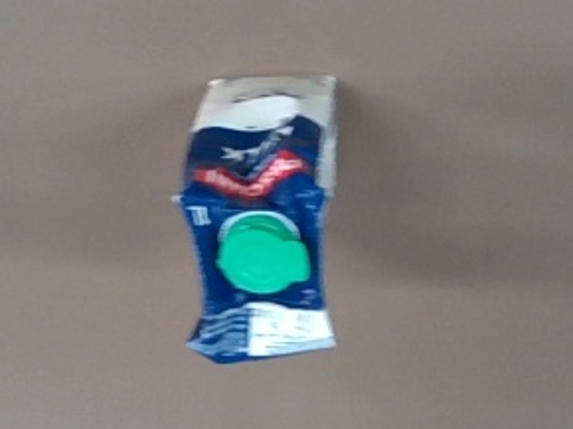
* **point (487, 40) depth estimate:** 17.9 inches
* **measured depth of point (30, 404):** 23.0 inches
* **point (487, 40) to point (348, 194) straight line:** 4.9 inches
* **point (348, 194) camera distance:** 19.7 inches
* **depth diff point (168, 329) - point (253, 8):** 3.6 inches
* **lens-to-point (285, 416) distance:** 22.5 inches
